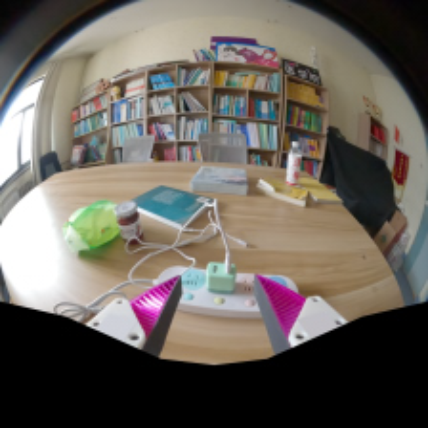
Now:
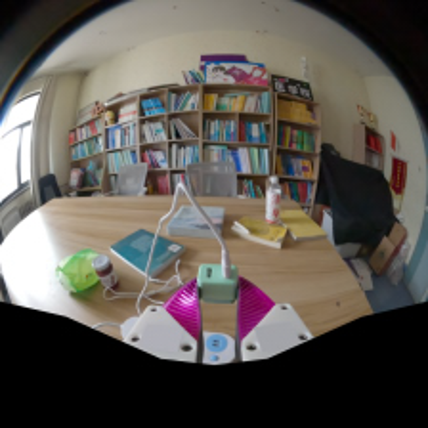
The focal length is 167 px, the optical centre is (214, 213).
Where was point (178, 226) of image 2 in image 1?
[203, 181]
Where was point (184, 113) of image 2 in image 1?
[193, 88]
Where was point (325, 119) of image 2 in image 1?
[332, 104]
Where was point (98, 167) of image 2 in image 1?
[101, 142]
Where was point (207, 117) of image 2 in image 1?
[217, 92]
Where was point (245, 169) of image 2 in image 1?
[254, 143]
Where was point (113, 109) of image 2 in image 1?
[120, 85]
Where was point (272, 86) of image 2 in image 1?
[282, 69]
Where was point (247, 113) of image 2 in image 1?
[257, 91]
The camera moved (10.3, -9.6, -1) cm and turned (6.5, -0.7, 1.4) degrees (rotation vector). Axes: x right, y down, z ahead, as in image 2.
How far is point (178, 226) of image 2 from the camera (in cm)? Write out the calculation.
In image 1: (203, 181)
Lens distortion: small
Corrected for the turn = (203, 181) rotated by (-6.5, 0.7, -1.4) degrees = (205, 201)
Disparity in x = 205 - 178 = 27 px
Pixels from centre = 205 - 214 = -9 px
Depth = (focal length · move right - pixels from centre · move ahead) / disparity = (167 · 10.3 - (-9) · (-1)) / 27 = (1720.1 - 9) / 27 = 1711.1 / 27 = 63.4 cm
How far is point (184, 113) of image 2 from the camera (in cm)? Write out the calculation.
In image 1: (193, 88)
Lens distortion: too large to triangulate
Estimated depth ≈ 170.6 cm
